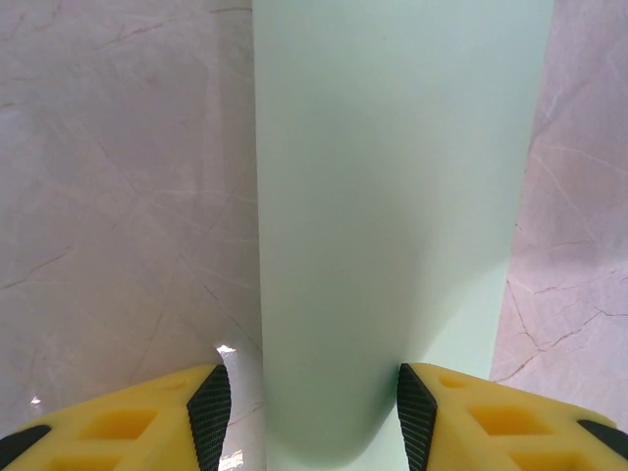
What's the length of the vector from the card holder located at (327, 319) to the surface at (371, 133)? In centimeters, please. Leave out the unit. Not found.
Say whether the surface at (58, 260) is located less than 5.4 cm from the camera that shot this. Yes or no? No.
